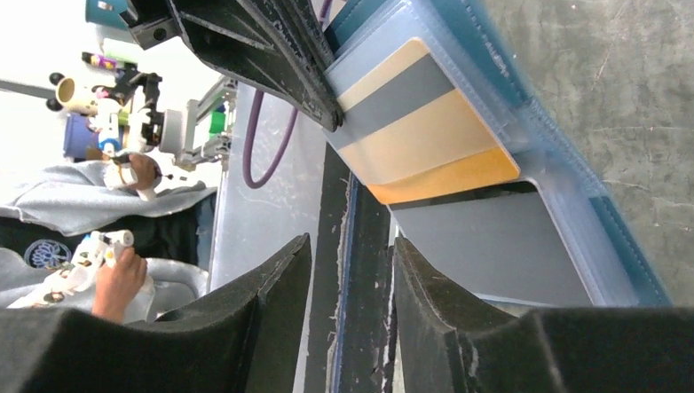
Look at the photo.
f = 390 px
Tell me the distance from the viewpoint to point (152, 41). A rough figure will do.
It's roughly 0.18m from the lens.
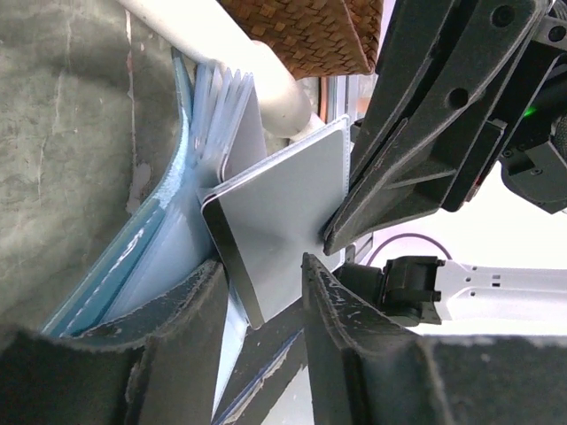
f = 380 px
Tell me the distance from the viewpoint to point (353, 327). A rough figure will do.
It's roughly 0.08m from the lens.
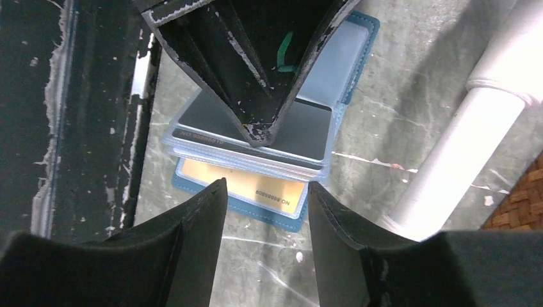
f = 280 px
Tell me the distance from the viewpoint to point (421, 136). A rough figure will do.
It's roughly 0.20m from the lens.
